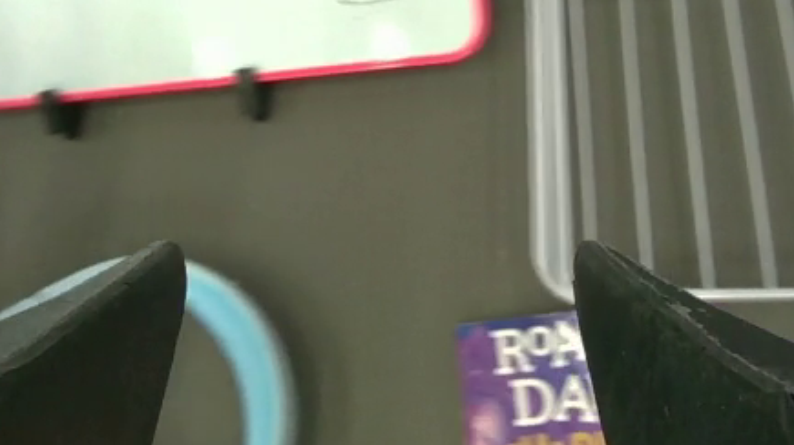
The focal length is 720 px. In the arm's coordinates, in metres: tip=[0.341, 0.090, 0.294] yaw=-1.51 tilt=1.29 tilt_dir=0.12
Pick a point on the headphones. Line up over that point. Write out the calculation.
Headphones: at (219, 307)
Where the gripper would land: (477, 387)
Error right in the picture ≈ -0.143 m
Error up in the picture ≈ 0.045 m
Picture right, in the arm's axes = (cos(yaw), sin(yaw)) = (cos(-1.51), sin(-1.51)) = (0.061, -0.998)
Picture up, in the arm's axes = (-sin(yaw), cos(yaw)) = (0.998, 0.061)
Move = error right × picture right + error up × picture up = -0.143 × (0.061, -0.998) + 0.045 × (0.998, 0.061) = (0.036, 0.145) m
Target = tip + move = (0.341, 0.090) + (0.036, 0.145) = (0.377, 0.235) m
Distance to move = √(0.036² + 0.145²) = 0.149 m
Lined up before the move (within 0.02 m)? 0.149 ≥ 0.02, so no
